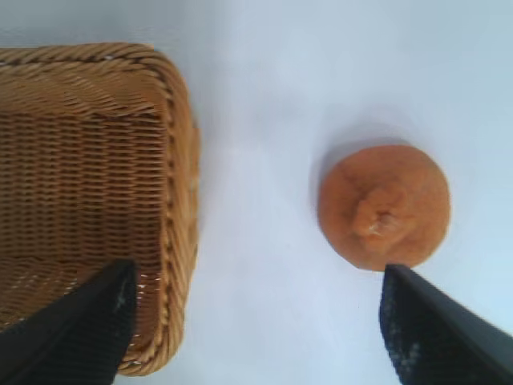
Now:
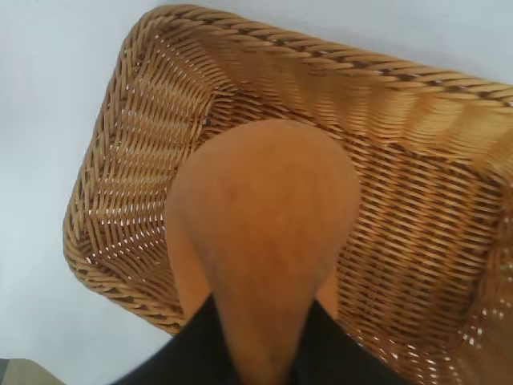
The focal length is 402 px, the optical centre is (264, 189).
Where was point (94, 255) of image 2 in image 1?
out of view
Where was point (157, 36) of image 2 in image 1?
out of view
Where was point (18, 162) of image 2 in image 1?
out of view
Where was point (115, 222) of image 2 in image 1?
out of view
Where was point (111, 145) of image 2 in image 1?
out of view
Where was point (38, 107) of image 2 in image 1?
out of view
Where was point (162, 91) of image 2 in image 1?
out of view
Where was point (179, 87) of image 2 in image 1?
out of view
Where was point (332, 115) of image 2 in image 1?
[30, 108]
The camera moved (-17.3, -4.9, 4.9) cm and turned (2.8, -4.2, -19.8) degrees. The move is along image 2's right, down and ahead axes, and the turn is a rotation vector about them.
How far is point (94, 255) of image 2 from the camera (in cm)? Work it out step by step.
Match in image 1: out of view, so can't triangulate
Depth ≈ 26.3 cm
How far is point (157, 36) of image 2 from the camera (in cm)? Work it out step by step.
Match in image 1: out of view, so can't triangulate
Depth ≈ 25.0 cm
